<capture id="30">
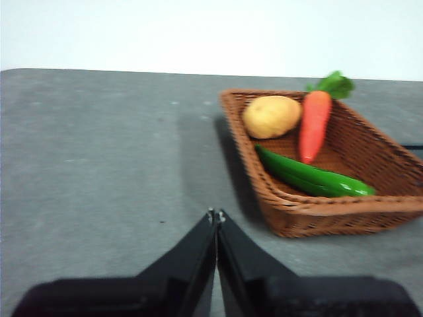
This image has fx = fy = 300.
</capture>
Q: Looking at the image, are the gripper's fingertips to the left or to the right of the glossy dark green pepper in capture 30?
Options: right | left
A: left
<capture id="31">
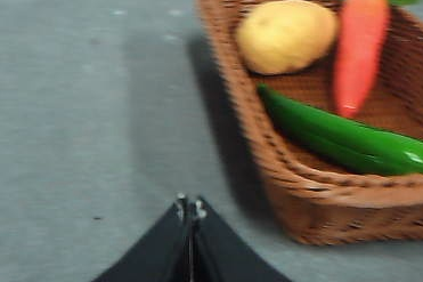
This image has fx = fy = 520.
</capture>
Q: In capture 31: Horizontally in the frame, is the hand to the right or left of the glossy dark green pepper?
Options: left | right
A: left
